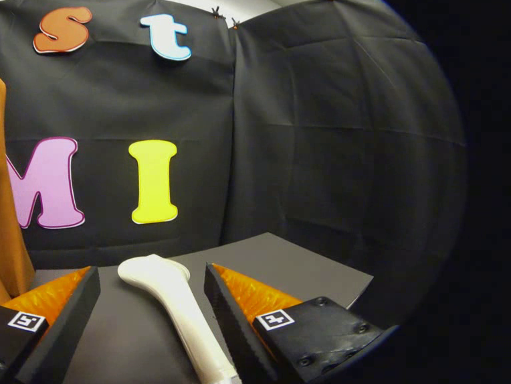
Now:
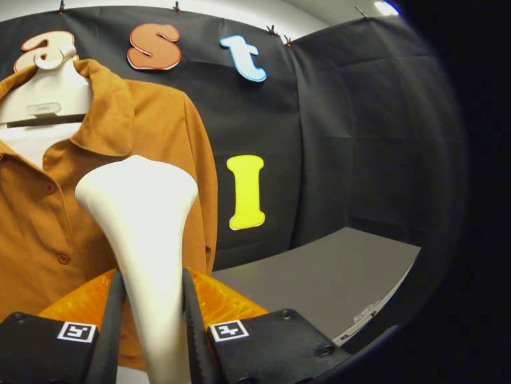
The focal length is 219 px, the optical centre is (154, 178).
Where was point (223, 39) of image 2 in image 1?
[144, 18]
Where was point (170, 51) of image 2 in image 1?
[78, 32]
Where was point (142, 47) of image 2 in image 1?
[49, 32]
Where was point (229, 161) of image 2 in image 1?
[132, 146]
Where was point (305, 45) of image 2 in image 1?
[252, 27]
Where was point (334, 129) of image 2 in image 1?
[273, 115]
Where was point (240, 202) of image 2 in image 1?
[144, 192]
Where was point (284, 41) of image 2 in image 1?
[230, 23]
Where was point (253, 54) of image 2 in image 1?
[180, 33]
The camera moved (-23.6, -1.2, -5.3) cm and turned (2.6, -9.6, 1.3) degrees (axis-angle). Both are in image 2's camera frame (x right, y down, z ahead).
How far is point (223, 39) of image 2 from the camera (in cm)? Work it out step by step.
In image 1: (144, 18)
Lens distortion: too large to triangulate
Depth ≈ 72.5 cm
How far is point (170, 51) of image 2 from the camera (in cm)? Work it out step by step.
In image 1: (78, 32)
Lens distortion: too large to triangulate
Depth ≈ 68.3 cm
